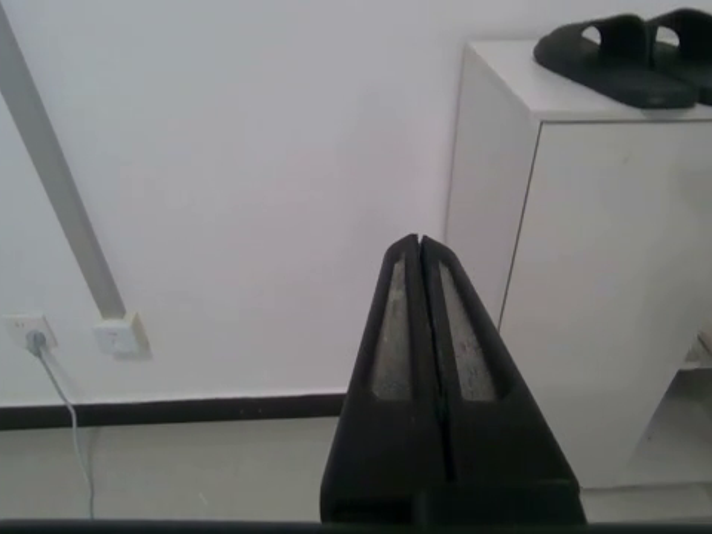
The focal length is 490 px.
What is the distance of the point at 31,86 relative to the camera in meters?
0.66

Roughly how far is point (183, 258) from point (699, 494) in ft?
3.74

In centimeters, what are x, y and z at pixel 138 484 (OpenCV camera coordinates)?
(-42.8, 42.8, 95.4)

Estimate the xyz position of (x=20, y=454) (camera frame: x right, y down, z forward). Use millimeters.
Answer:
(-679, 380, 988)

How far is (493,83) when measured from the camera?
534mm

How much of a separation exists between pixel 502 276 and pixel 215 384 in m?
0.68

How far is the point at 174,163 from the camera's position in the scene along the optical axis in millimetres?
733

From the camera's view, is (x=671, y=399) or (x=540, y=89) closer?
(x=540, y=89)

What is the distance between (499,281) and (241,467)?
705 millimetres

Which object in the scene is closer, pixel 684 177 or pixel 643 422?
pixel 684 177

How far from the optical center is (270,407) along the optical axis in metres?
1.02

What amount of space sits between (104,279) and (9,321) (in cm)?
20.5

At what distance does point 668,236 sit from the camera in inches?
19.84

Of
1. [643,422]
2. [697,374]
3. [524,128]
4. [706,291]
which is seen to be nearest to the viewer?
[524,128]

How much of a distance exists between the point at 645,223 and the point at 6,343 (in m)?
1.05

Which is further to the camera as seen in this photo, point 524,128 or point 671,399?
point 671,399

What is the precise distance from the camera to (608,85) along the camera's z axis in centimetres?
44.3

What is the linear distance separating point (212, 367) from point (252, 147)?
1.524 ft

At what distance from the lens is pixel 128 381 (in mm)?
973

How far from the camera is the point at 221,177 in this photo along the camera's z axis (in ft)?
2.46

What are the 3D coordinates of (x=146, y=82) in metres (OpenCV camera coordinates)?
(-0.288, -0.253, 0.671)

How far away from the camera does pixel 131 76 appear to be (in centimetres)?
66.6

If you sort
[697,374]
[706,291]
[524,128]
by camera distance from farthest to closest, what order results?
[697,374], [706,291], [524,128]
